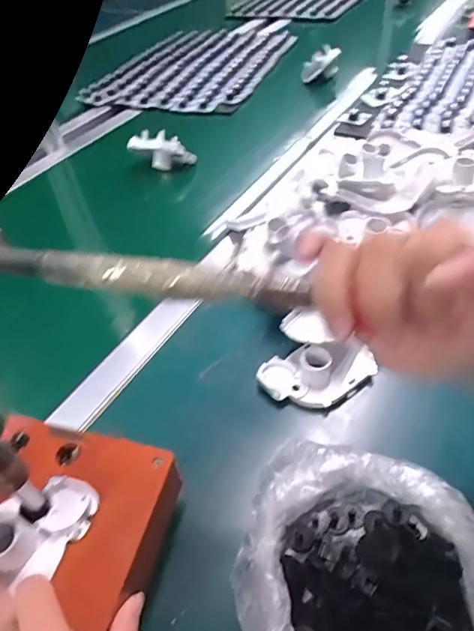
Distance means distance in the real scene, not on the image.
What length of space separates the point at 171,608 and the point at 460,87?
2.927 feet

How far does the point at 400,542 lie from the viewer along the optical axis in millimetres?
320

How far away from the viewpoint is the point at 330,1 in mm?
1174

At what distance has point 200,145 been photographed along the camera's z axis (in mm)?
905

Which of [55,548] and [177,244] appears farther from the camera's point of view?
[177,244]

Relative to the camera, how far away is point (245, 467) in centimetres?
40.5

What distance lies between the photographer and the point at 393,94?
819 millimetres

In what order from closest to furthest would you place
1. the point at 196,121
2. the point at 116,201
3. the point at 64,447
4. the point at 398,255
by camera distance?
the point at 398,255, the point at 64,447, the point at 196,121, the point at 116,201

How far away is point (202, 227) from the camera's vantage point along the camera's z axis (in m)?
1.02

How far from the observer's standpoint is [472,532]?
0.31m

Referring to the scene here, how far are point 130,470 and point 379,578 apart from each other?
18.8 cm

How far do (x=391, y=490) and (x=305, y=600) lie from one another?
0.10 metres

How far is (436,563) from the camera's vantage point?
0.30 metres

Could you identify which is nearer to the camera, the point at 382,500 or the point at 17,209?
the point at 382,500

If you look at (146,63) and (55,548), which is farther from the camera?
(146,63)

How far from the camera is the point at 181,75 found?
36.53 inches

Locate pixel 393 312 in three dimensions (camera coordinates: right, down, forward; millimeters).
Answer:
(65, -1, 185)

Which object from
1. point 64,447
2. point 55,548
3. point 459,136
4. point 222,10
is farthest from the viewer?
point 222,10

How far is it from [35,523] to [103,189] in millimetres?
779

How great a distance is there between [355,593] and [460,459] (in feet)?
0.50

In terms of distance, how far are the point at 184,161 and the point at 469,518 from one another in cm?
61.1

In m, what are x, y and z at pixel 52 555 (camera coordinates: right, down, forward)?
(-0.112, 0.147, 0.272)

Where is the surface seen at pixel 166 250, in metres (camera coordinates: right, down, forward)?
(-0.166, -0.154, 1.055)
